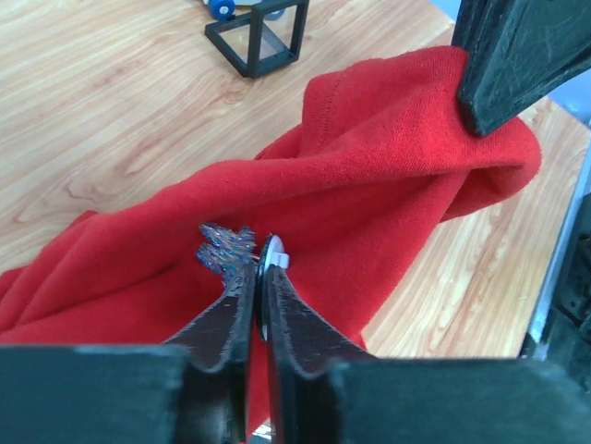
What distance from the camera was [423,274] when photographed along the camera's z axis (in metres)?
0.378

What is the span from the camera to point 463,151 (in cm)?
11.3

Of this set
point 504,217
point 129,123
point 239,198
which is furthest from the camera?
point 504,217

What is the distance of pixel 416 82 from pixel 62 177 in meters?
0.273

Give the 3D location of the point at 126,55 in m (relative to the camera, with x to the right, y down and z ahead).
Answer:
(-0.160, -0.157, 0.364)

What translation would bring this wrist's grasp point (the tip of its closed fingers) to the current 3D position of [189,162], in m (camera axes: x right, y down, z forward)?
(-0.078, -0.070, 0.189)

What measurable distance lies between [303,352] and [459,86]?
82 mm

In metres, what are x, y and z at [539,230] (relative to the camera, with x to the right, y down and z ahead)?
(0.274, 0.010, 0.469)

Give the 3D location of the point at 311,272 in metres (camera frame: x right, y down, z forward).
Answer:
(0.006, 0.019, 0.149)

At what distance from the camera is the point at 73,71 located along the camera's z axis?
33.4 cm

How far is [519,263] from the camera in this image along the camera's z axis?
43.3cm

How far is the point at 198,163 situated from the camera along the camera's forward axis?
0.340 m

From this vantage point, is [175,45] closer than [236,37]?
Yes

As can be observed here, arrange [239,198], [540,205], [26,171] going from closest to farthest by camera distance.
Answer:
[239,198], [26,171], [540,205]

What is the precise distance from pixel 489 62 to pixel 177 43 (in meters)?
0.365

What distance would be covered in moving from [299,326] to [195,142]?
0.954 ft

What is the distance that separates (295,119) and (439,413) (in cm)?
39.3

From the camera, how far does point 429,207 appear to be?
4.97 inches

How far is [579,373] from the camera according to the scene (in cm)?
39.2

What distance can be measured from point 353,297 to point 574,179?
532 millimetres

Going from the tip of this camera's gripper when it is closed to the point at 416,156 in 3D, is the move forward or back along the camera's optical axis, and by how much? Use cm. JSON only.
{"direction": "back", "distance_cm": 4.0}

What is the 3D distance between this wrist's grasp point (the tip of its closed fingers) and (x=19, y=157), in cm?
24.6

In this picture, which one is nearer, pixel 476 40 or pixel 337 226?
pixel 476 40

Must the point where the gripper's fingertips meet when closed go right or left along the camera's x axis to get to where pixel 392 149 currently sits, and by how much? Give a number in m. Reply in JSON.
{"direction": "right", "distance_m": 0.039}

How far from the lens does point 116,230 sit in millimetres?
148

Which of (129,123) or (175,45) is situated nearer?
(129,123)

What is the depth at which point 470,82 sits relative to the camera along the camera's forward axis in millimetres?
107
